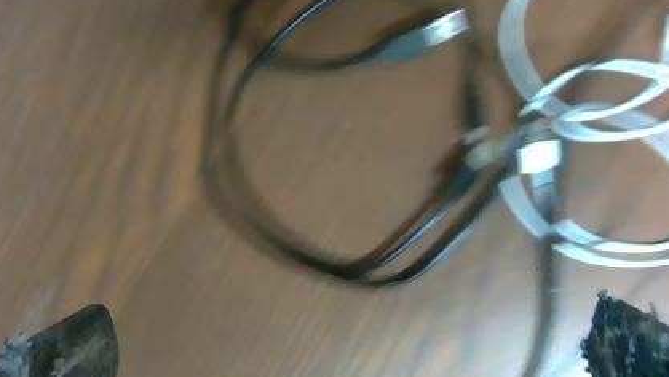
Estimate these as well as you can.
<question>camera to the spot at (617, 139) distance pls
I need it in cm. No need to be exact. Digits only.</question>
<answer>27</answer>
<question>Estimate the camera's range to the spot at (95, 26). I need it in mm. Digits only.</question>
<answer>320</answer>
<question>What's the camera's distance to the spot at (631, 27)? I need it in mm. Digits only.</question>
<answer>267</answer>
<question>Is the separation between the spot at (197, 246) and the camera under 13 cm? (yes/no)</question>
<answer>no</answer>
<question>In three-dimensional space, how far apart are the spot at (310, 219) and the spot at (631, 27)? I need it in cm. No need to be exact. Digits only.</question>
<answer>20</answer>
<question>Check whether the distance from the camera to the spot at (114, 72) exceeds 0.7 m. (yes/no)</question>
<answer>no</answer>
